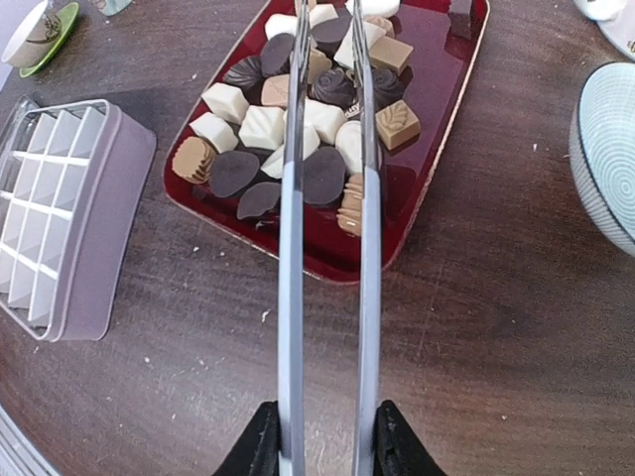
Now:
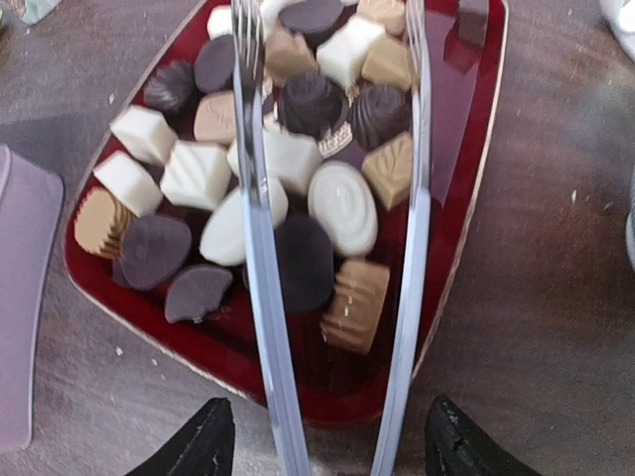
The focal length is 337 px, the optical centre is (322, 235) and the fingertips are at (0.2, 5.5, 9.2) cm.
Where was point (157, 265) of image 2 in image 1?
[234, 182]
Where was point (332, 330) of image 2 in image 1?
[344, 219]
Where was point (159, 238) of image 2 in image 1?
[236, 166]
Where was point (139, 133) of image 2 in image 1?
[223, 99]
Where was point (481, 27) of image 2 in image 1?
[467, 24]
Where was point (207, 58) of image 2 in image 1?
[269, 51]
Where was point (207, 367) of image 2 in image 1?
[265, 245]
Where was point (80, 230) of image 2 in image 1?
[177, 164]
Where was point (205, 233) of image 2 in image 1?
[269, 163]
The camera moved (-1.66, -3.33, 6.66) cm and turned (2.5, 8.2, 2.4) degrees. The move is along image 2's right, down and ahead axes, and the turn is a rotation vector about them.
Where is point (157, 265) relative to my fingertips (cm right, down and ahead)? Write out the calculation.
Match in image 1: (234, 182)
Lens distortion: too large to triangulate
Depth by eye ≈ 12.0 cm
Right of the camera ≈ -6.4 cm
Down from the camera ≈ 1.2 cm
From the fingertips = (right, down, depth) - fingertips = (-6.4, 1.2, 12.0) - (0.2, 5.5, 9.2) = (-6.6, -4.3, 2.8) cm
Would the fingertips close on that exact spot? no
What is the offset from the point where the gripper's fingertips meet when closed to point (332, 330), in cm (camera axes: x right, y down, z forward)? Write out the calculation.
Match in image 1: (344, 219)
Lens distortion: small
Corrected for the turn = (344, 219) rotated by (-2.5, -8.2, -2.4) degrees = (295, 234)
Shift in y = 234 - 330 = -96 px
Pixels from centre = 234 - 235 = -1 px
Depth = (focal length * move down - pixels from centre * move ahead) / shift = (337 * (-3.33) - (-1) * 6.66) / (-96) = (-1122.21 - (-6.66)) / (-96) = -1115.55 / (-96) = 11.6 cm
Right of the camera = (x - centre x) * depth / focal length = (332 - 322) * 11.6 / 337 = 0.3 cm
Down from the camera = (y - centre y) * depth / focal length = (330 - 235) * 11.6 / 337 = 3.3 cm
From the fingertips = (right, down, depth) - fingertips = (0.3, 3.3, 11.6) - (0.2, 5.5, 9.2) = (0.1, -2.2, 2.4) cm
Would the fingertips close on that exact spot? no
